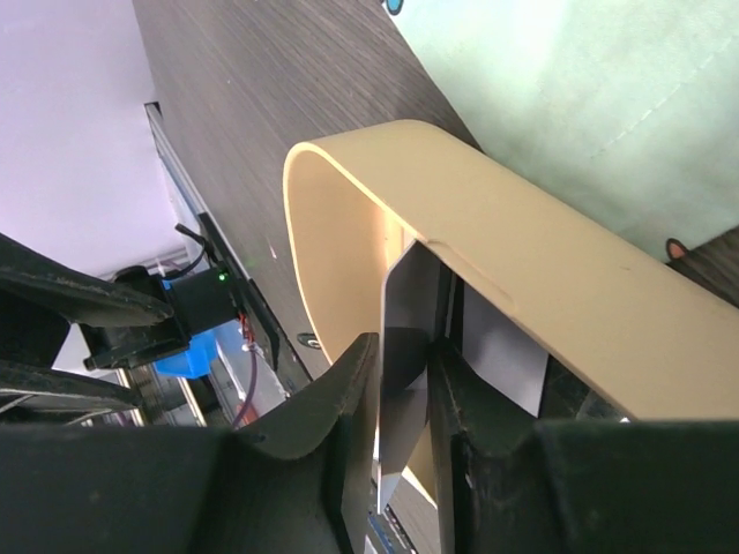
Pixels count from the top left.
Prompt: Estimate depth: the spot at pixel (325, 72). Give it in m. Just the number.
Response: 0.213

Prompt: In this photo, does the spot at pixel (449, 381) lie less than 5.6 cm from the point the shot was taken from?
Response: no

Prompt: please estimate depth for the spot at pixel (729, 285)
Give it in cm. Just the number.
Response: 9.3

